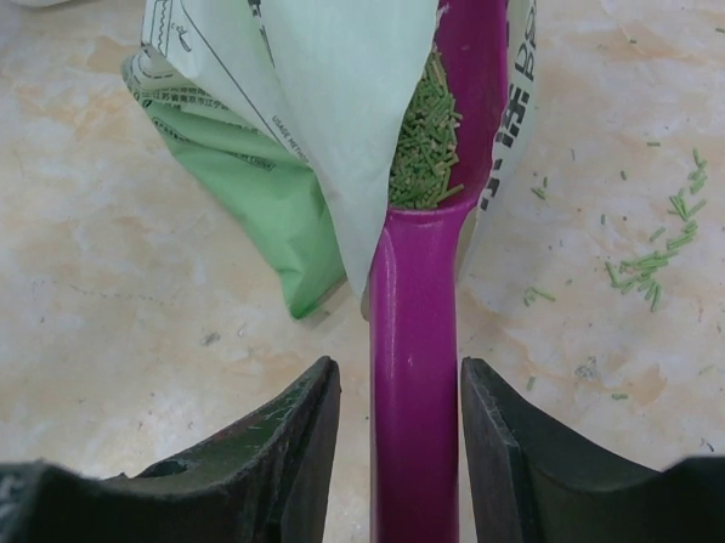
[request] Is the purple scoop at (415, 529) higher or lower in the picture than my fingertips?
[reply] Lower.
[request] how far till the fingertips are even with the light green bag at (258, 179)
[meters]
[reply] 0.110 m.
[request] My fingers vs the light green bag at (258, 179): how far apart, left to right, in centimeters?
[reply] Left: 6.7 cm.
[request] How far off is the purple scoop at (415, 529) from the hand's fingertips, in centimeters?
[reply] 4.3 cm.
